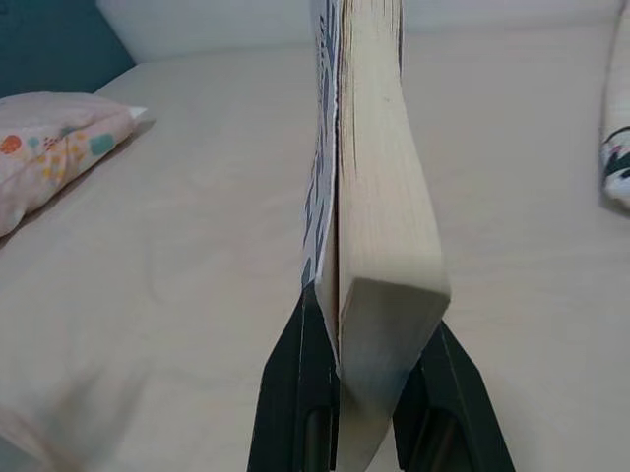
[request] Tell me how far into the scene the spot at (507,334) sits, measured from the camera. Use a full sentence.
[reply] From the viewpoint of this photo, the spot at (507,334) is 12.3 inches away.
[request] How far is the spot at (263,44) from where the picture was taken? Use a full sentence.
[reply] By my estimate, the spot at (263,44) is 36.3 inches from the camera.
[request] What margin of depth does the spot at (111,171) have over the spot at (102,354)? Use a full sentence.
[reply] Relative to the spot at (102,354), the spot at (111,171) is further back by 12.7 inches.
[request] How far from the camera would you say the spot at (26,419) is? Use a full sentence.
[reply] In camera coordinates, the spot at (26,419) has a depth of 15.7 inches.
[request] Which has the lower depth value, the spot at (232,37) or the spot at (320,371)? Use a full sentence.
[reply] Of the spot at (232,37) and the spot at (320,371), the lower depth value goes to the spot at (320,371).
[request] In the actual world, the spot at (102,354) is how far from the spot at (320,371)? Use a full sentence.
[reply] Going straight from the spot at (102,354) to the spot at (320,371) covers 17.3 inches.
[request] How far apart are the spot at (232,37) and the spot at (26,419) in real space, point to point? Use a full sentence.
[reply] The segment joining the spot at (232,37) and the spot at (26,419) has a length of 33.7 inches.
